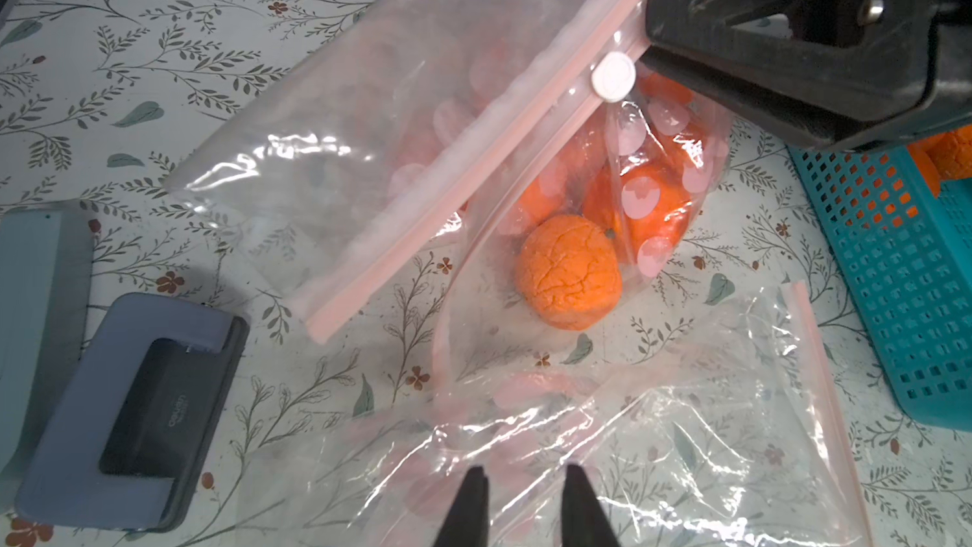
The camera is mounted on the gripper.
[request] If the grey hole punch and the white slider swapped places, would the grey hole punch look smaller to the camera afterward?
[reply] No.
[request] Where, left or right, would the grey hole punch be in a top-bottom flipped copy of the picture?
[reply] Left.
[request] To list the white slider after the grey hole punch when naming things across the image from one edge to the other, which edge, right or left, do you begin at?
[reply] Left.
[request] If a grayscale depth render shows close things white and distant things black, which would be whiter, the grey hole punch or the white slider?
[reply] The white slider.
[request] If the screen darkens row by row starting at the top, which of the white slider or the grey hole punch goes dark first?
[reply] The white slider.
